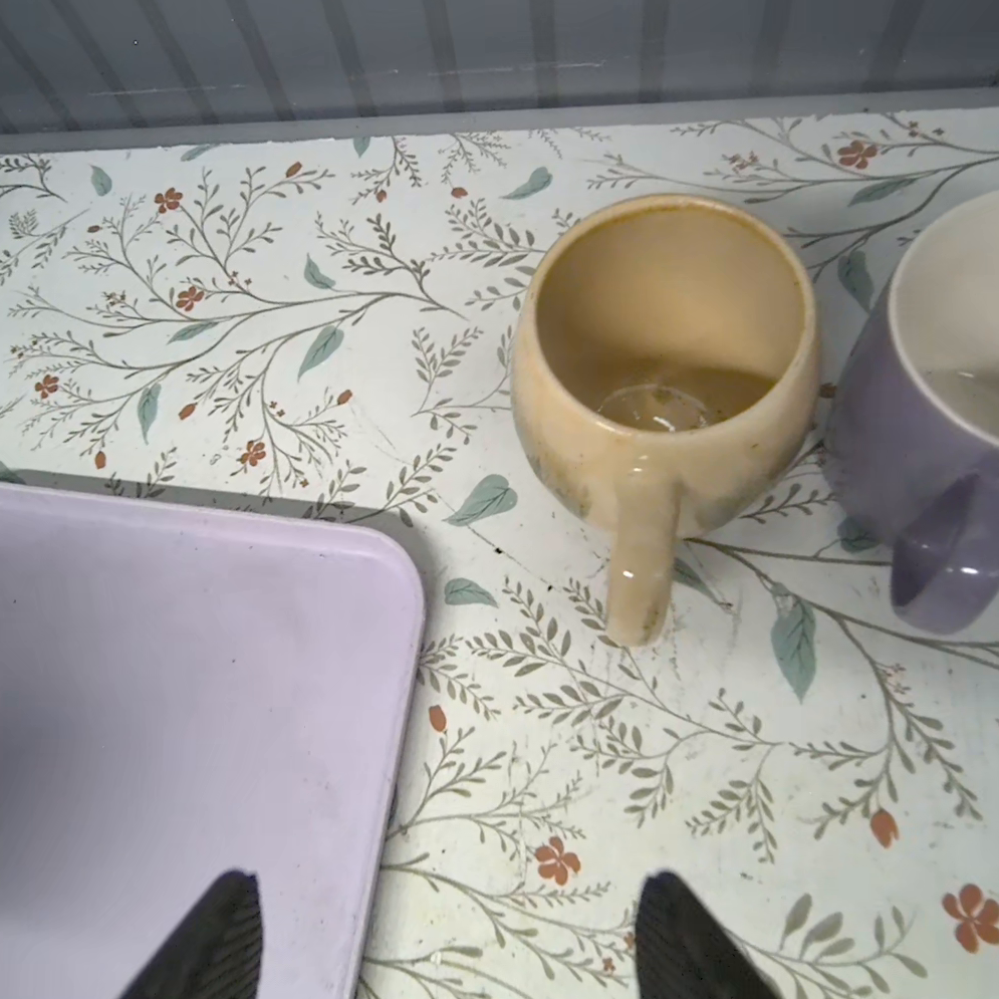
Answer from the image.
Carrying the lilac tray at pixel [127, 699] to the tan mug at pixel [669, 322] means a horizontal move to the right in the frame.
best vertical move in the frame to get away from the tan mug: down
